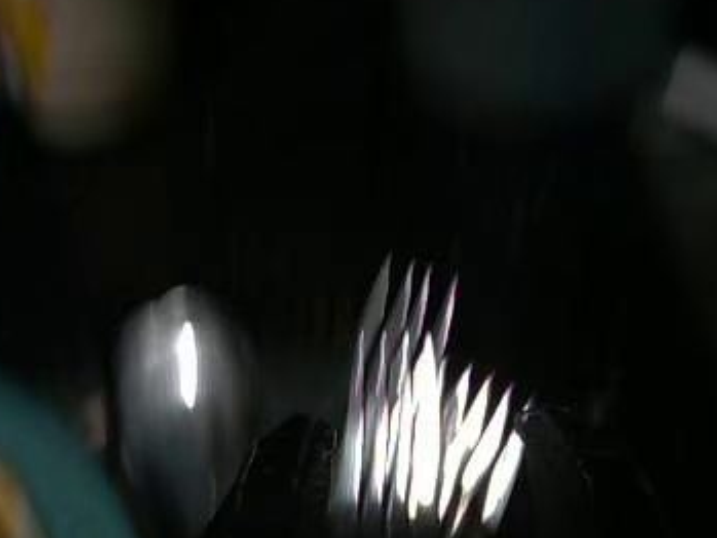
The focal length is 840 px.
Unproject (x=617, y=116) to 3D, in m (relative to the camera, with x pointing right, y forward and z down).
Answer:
(0.097, 0.317, -0.057)

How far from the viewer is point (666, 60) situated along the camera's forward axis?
310 mm

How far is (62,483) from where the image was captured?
0.188 metres

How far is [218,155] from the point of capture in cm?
31.6

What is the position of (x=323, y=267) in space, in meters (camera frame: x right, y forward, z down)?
(-0.011, 0.264, 0.000)

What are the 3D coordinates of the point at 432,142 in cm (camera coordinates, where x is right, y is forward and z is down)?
(2.7, 31.3, -4.6)

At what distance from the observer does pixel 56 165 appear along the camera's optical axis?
321mm

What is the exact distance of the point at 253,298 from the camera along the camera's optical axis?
10.04 inches

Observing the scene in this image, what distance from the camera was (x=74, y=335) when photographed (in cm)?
25.5

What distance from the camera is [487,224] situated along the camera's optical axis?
0.278 metres

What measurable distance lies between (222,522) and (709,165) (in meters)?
0.272

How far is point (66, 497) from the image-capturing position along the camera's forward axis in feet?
0.608

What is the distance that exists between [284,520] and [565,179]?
0.234m

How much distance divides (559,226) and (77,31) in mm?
179

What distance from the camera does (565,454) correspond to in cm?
9.7
